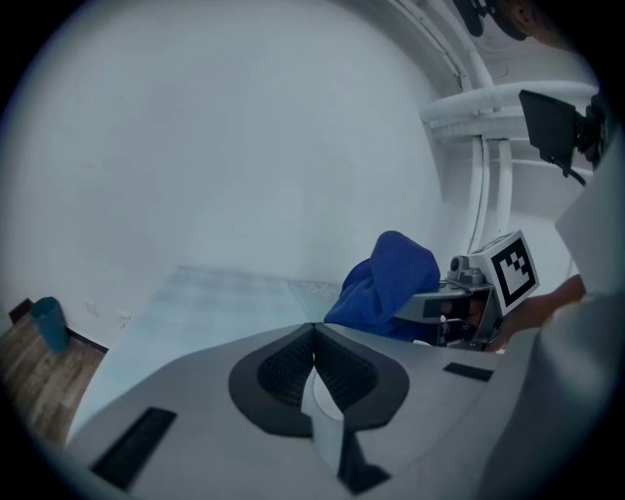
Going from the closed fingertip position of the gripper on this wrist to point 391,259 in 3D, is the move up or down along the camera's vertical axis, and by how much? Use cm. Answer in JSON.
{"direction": "up", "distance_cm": 4.4}

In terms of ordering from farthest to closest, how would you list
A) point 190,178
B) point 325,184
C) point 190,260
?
point 325,184
point 190,260
point 190,178

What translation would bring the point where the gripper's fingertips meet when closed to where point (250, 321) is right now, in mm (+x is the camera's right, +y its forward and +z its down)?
(-151, 195, 109)

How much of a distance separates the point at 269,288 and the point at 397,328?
0.419 metres

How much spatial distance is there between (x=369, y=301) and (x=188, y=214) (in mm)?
577

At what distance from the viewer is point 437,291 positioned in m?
0.129

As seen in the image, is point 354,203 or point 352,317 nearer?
point 352,317

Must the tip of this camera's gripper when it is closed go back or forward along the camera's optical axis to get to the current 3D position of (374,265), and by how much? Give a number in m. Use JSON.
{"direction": "forward", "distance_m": 0.052}

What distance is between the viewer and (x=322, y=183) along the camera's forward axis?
0.564 meters

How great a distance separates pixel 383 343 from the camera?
0.068 m

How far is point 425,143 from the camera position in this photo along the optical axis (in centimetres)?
72.5

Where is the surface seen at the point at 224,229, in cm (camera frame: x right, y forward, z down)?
(-31.2, 47.2, -7.8)

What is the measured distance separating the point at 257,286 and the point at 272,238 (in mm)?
188

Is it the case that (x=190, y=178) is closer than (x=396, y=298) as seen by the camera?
No

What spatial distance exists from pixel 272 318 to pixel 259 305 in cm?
6.3

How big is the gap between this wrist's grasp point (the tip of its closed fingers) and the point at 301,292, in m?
0.434

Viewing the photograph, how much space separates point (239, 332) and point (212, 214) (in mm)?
397

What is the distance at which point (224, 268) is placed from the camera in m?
0.503

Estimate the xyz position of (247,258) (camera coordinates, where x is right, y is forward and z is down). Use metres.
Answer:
(-0.247, 0.532, 0.027)

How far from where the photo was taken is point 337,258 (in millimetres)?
687

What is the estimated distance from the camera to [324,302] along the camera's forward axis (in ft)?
1.661

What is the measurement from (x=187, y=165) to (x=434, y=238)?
1.558 m

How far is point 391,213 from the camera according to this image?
2.447 feet

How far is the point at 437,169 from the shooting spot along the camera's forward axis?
838mm

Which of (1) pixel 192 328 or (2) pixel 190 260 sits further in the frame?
(2) pixel 190 260

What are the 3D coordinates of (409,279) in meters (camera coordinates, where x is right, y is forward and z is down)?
(0.101, 0.136, 0.030)

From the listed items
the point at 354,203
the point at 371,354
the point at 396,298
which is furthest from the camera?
the point at 354,203
